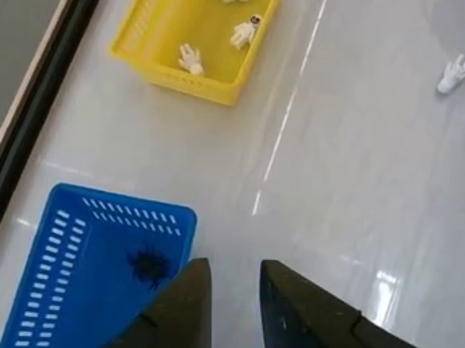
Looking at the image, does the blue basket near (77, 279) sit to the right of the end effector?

no

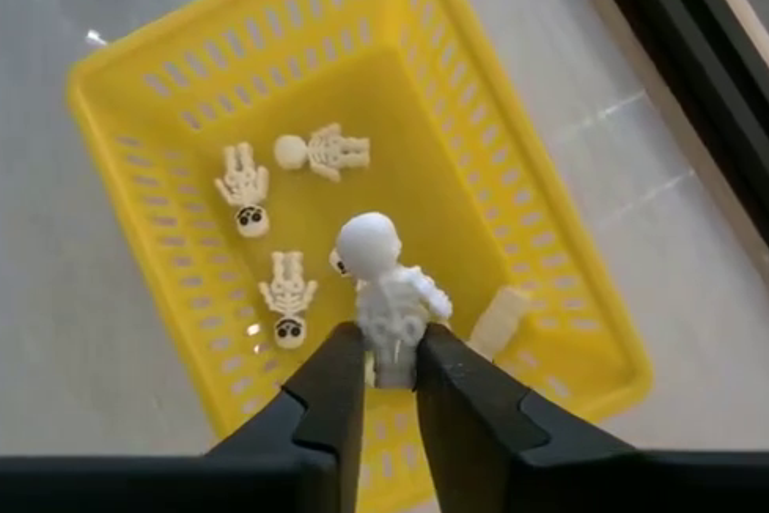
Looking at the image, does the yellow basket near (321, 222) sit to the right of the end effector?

no

